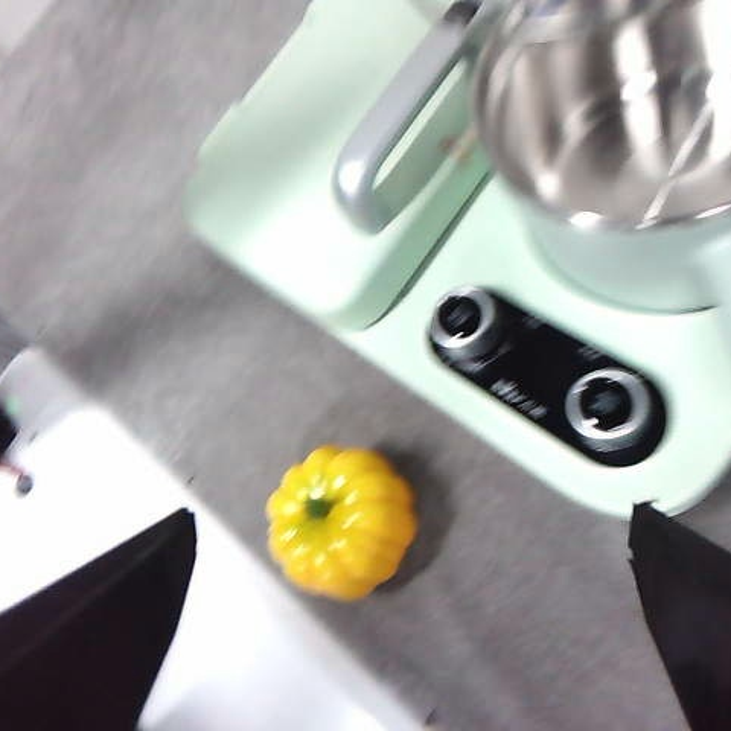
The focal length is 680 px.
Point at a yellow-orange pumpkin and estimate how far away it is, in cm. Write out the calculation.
Position in the image: (341, 520)
Edges: (287, 577), (395, 468)
Span in pixels = √((395 - 287)² + (577 - 468)²) = 153 px
Physical span ≈ 8.1 cm
Depth = focal length × physical span / span in pixels = 680 × 8.1 / 153 = 36.0 cm
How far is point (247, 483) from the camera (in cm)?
45.1
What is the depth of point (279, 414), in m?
0.46
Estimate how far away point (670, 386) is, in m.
0.32
